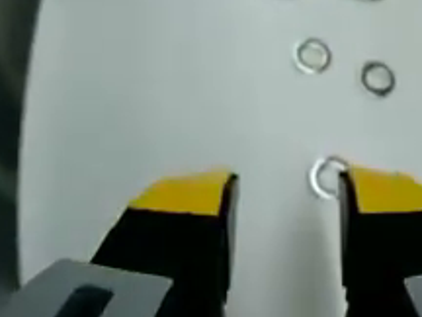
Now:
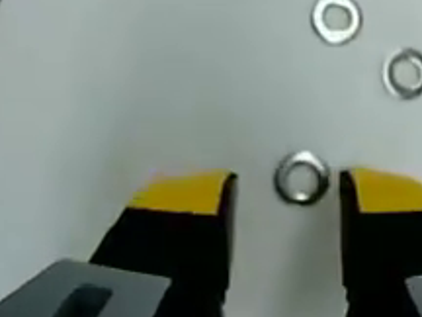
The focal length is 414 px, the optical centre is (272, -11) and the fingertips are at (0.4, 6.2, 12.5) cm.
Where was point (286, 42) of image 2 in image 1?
[277, 82]
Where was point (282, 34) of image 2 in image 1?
[272, 77]
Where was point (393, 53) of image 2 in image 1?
[361, 68]
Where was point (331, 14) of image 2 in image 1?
[305, 54]
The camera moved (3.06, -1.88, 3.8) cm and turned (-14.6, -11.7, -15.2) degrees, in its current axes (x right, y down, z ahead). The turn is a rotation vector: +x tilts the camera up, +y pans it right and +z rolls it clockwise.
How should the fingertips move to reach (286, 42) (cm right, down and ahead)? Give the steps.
Same point in image 1: (277, 82)
Lens distortion: small
With the camera's turn undone = (277, 82) rotated by (14.6, 11.7, 15.2) degrees = (350, -14)
Disparity in x = 350 - 286 = 64 px
Pixels from centre = 350 - 272 = 78 px
Depth = (focal length * move right - pixels from centre * move ahead) / disparity = (414 * 3.06 - 78 * 3.8) / 64 = (1266.84 - 296.4) / 64 = 970.44 / 64 = 15.2 cm
Right of the camera = (x - centre x) * depth / focal length = (286 - 272) * 15.2 / 414 = 0.5 cm
Down from the camera = (y - centre y) * depth / focal length = (42 - (-11)) * 15.2 / 414 = 1.9 cm
From the fingertips = (right, down, depth) - fingertips = (0.5, 1.9, 15.2) - (0.4, 6.2, 12.5) = (0.1, -4.3, 2.7) cm
Would closing now pinch that exact spot? no
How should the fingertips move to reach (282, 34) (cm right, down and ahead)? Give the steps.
Same point in image 1: (272, 77)
Lens distortion: small
With the camera's turn undone = (272, 77) rotated by (14.6, 11.7, 15.2) degrees = (347, -20)
Disparity in x = 347 - 282 = 65 px
Pixels from centre = 347 - 272 = 75 px
Depth = (focal length * move right - pixels from centre * move ahead) / disparity = (414 * 3.06 - 75 * 3.8) / 65 = (1266.84 - 285) / 65 = 981.84 / 65 = 15.1 cm
Right of the camera = (x - centre x) * depth / focal length = (282 - 272) * 15.1 / 414 = 0.4 cm
Down from the camera = (y - centre y) * depth / focal length = (34 - (-11)) * 15.1 / 414 = 1.6 cm
From the fingertips = (right, down, depth) - fingertips = (0.4, 1.6, 15.1) - (0.4, 6.2, 12.5) = (0.0, -4.6, 2.6) cm
Would closing now pinch that exact spot? no
